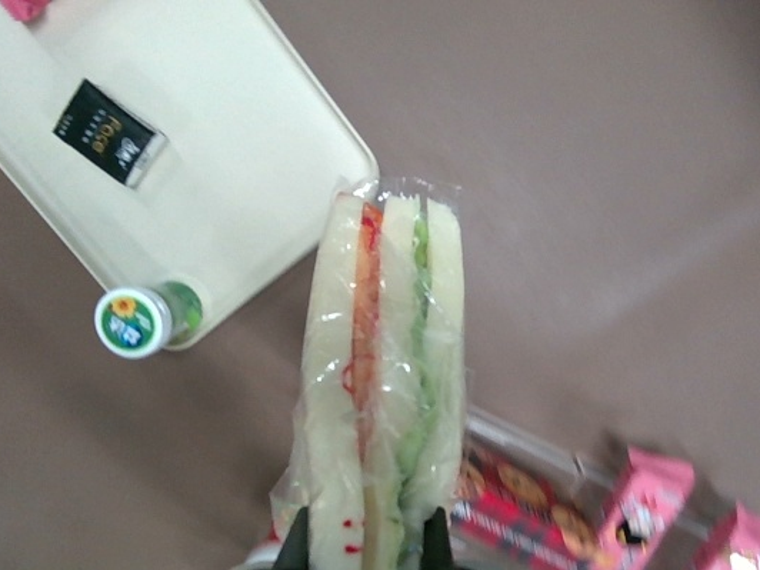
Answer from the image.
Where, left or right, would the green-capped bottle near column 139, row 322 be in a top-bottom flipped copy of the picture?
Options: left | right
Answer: left
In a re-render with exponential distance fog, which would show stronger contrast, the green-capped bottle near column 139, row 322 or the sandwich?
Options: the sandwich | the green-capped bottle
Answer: the sandwich
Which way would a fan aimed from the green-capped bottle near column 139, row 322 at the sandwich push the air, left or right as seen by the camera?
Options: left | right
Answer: right
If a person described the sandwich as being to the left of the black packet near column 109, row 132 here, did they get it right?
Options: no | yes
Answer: no
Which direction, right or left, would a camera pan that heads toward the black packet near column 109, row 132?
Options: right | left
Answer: left
